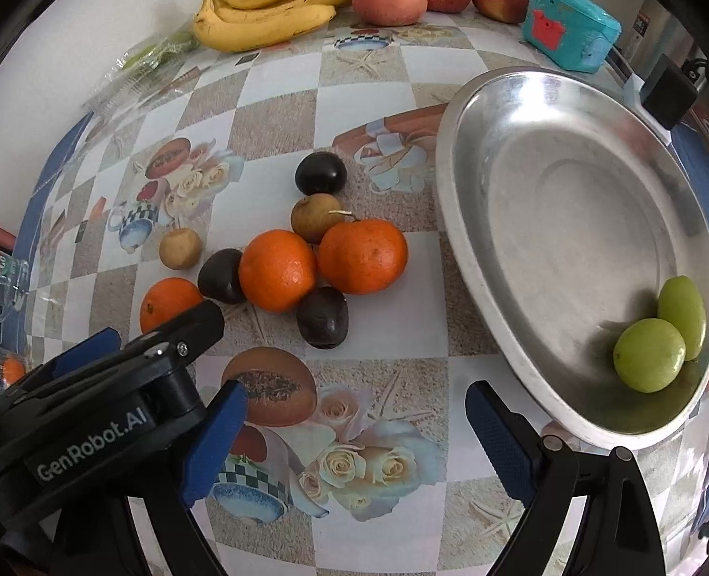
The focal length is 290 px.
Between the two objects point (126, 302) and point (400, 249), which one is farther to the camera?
point (126, 302)

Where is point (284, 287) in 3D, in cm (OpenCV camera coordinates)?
(-2.8, 0.0, 11.4)

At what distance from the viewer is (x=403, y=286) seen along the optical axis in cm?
13.4

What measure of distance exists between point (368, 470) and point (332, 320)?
7.3 cm

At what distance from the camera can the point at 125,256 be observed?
0.170 metres

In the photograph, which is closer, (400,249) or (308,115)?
(400,249)

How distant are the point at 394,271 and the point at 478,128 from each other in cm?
9.7

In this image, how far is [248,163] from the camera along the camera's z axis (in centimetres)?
16.7

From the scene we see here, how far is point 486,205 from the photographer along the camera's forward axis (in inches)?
5.34

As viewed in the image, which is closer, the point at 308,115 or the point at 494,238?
the point at 494,238

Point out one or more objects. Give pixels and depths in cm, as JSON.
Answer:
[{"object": "large orange", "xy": [168, 303], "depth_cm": 11.6}, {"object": "metal tray", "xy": [455, 207], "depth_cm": 10.5}]

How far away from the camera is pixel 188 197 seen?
16.9 cm

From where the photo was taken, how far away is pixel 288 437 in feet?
0.404

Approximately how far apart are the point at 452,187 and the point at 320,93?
0.440 feet

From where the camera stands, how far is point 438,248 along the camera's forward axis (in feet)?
0.448

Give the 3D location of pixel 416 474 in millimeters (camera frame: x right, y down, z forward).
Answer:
(29, 86, 111)

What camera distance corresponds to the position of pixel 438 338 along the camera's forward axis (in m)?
0.126

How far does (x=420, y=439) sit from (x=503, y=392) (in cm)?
4.5
